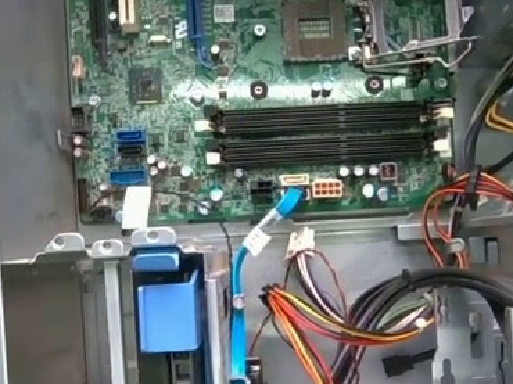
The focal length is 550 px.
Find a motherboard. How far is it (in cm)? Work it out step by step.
Location: (261, 49)
Endpoints: (71, 65), (448, 65)
Span in the image = 448 - 71 = 377 px
True span ≈ 23.8 cm
Distance = focal length · true span / span in the image = 550 · 23.8 / 377 = 34.7 cm
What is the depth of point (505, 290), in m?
0.267
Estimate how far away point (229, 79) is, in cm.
35.0
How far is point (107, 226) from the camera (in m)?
0.352
